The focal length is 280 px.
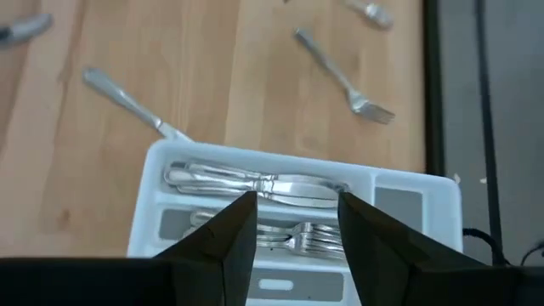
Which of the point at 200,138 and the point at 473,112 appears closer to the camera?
the point at 200,138

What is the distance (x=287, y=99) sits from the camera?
14.98 inches

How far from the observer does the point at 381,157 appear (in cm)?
39.6

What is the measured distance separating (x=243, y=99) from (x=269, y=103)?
1.36 inches

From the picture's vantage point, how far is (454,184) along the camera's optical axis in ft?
1.18

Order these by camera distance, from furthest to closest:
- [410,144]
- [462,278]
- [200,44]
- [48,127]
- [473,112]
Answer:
[473,112], [410,144], [200,44], [48,127], [462,278]

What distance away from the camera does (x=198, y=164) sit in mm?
322

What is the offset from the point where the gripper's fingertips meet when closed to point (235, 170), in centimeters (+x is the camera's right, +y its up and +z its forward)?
(-5.5, -0.1, 22.4)

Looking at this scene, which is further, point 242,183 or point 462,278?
point 242,183

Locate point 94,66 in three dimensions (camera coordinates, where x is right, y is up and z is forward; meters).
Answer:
(-0.216, 0.107, 0.332)

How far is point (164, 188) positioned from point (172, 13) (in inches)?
9.21

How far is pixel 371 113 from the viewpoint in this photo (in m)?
0.40

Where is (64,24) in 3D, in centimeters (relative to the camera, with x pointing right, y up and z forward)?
(-25.4, 15.9, 33.3)

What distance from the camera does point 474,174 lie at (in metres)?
1.51

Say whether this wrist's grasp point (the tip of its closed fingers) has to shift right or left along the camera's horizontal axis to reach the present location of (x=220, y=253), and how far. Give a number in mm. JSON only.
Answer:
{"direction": "left", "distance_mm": 22}

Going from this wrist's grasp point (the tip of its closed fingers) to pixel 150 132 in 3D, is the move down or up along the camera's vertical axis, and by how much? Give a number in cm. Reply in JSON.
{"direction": "up", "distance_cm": 4.6}

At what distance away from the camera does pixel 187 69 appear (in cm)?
35.7

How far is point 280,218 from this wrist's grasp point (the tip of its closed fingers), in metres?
0.21

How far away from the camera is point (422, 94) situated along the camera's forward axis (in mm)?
429

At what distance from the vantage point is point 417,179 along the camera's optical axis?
1.168ft

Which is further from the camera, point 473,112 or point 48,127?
point 473,112

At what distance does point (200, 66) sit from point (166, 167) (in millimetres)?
143

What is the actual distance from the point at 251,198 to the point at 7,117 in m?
0.36

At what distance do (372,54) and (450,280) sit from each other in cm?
43.0

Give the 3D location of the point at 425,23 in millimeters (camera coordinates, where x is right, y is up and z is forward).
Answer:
(252, 216, 450)

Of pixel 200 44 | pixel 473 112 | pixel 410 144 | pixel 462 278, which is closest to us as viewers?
pixel 462 278

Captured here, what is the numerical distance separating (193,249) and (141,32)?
1.223ft
